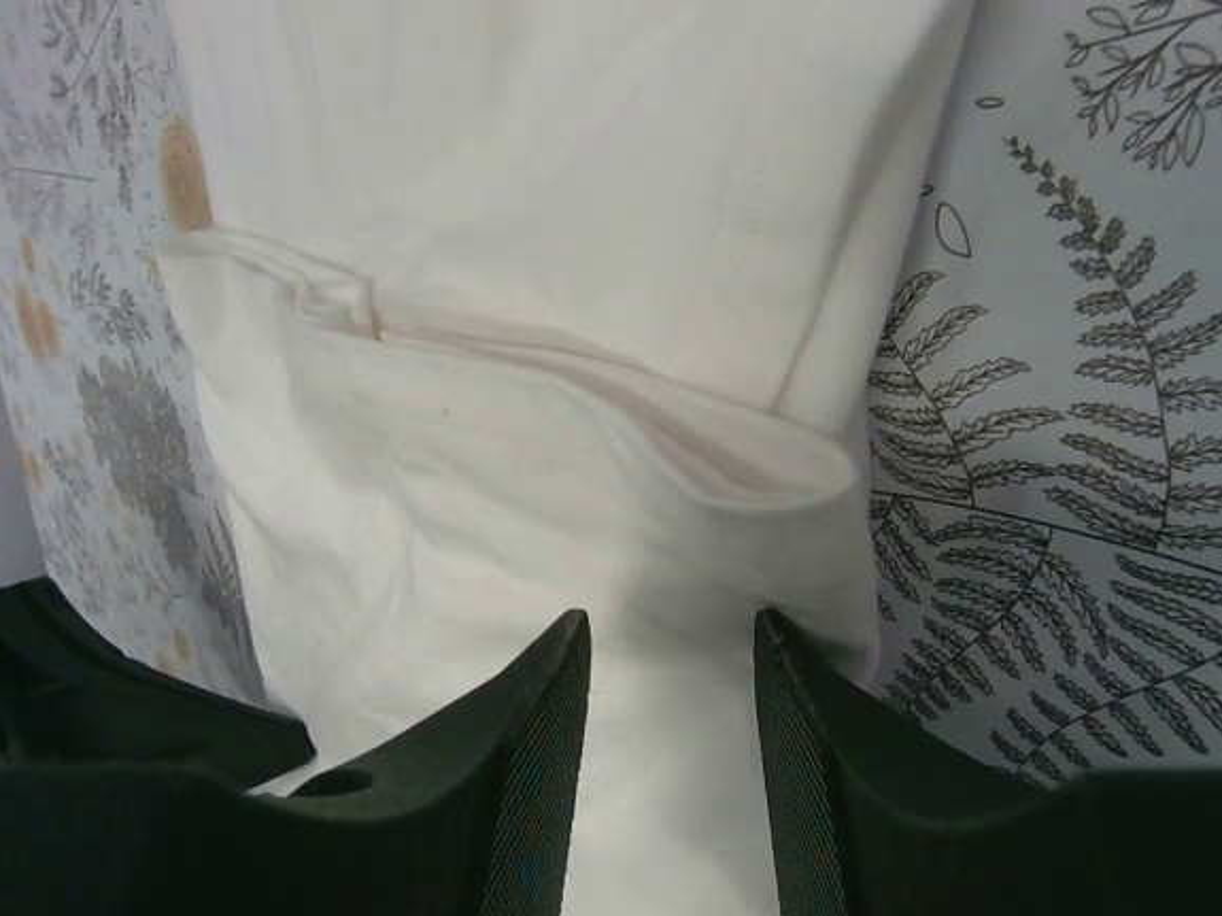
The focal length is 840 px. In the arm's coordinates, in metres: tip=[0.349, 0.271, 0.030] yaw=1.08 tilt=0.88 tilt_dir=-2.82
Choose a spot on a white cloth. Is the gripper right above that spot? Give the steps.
White cloth: pixel (530, 302)
Going straight down, the gripper lands at: (714, 606)
Gap right in the picture ≈ -0.053 m
Gap up in the picture ≈ 0.053 m
Picture right, in the arm's axes = (cos(yaw), sin(yaw)) = (cos(1.08), sin(1.08)) = (0.471, 0.882)
Picture up, in the arm's axes = (-sin(yaw), cos(yaw)) = (-0.882, 0.471)
Move = gap right × picture right + gap up × picture up = -0.053 × (0.471, 0.882) + 0.053 × (-0.882, 0.471) = (-0.072, -0.022) m
New position = tip + move = (0.349, 0.271) + (-0.072, -0.022) = (0.277, 0.249) m
Distance to move = √((-0.072)² + (-0.022)²) = 0.075 m
Lined up (within 0.02 m)? 0.075 ≥ 0.02, so no
